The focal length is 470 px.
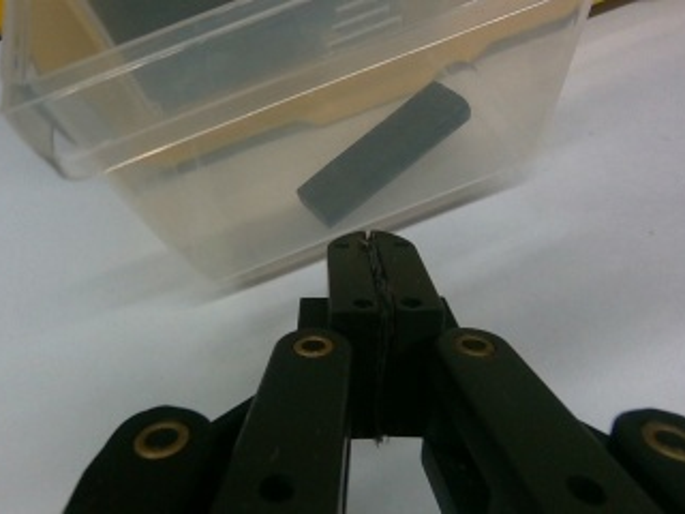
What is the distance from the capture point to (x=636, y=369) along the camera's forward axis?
135mm

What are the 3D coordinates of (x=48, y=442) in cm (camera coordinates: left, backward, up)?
(9.7, -14.7, -6.1)

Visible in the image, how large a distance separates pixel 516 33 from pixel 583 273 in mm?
81

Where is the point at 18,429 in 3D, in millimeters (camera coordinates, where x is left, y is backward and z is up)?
(109, -151, -58)

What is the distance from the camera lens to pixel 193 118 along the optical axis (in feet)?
0.28

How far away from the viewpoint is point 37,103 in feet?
0.24

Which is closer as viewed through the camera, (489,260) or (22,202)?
(489,260)

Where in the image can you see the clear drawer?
[298,140]

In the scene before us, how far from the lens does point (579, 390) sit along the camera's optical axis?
0.14 metres

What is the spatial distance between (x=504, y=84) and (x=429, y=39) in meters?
0.04

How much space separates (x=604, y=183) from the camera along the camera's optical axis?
167mm

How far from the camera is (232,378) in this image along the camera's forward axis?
150 mm

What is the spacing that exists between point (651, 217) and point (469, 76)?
3.48 inches

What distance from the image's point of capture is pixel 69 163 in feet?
0.26

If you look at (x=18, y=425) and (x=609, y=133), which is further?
(x=609, y=133)

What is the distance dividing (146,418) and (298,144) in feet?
0.25

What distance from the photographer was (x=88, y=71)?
75 millimetres

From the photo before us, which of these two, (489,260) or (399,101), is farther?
(489,260)

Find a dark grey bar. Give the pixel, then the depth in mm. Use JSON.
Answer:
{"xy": [384, 150], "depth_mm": 132}
